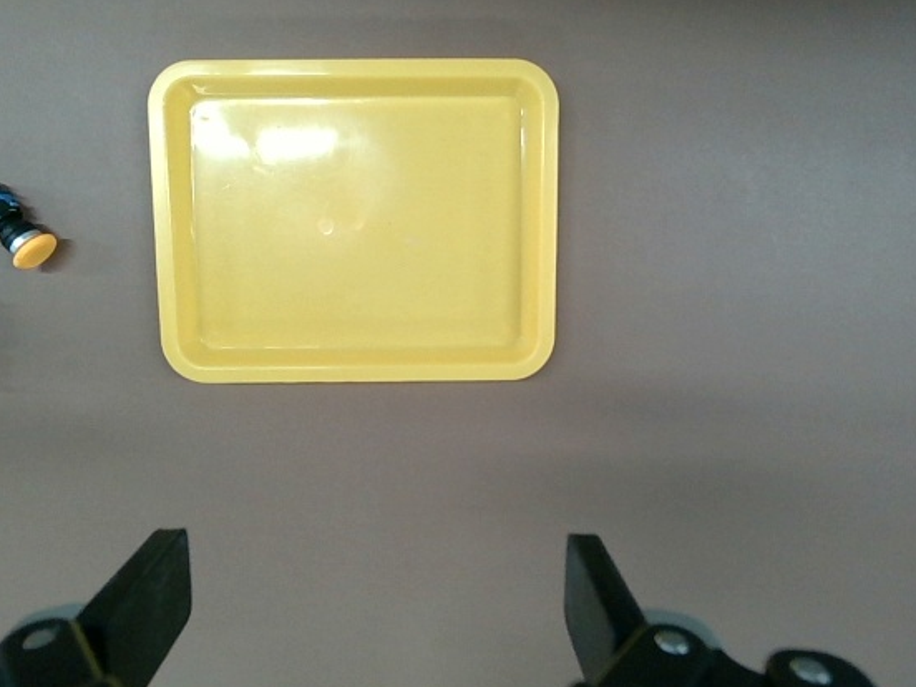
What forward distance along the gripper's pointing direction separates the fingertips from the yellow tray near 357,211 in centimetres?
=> 41 cm
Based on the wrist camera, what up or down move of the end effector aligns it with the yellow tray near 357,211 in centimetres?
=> 10 cm up
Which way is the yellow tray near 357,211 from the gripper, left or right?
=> Left
